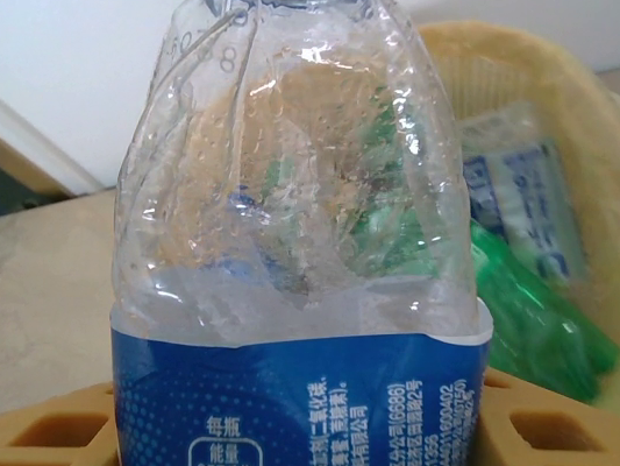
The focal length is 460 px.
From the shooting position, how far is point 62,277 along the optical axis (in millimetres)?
687

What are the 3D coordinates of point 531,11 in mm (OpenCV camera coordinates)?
(249, -250, 511)

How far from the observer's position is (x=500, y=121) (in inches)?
9.45

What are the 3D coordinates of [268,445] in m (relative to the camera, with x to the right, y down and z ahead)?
(-0.005, 0.025, 0.054)

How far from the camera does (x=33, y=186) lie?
0.768 metres

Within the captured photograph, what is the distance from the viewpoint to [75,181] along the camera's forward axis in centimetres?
76.5

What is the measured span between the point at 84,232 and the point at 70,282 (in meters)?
0.086

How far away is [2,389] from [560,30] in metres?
0.853

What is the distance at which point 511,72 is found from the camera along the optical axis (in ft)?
0.892

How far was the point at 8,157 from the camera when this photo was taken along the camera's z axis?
0.702 m

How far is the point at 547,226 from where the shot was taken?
234 millimetres

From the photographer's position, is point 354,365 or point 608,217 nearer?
point 354,365

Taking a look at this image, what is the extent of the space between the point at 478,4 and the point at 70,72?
1.646ft

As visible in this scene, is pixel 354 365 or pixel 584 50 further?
pixel 584 50

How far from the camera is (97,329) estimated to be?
623 mm

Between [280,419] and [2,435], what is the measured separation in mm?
41

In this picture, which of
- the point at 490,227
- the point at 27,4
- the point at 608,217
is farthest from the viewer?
the point at 27,4

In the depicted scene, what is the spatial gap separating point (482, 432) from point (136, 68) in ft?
1.990

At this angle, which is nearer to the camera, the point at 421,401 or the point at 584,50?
the point at 421,401

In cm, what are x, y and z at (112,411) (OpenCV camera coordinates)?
(-3.0, 2.7, 7.0)

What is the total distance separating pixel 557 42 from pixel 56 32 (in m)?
0.594

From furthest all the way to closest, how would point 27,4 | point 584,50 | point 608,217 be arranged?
point 584,50 → point 27,4 → point 608,217

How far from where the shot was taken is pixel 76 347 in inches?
24.38
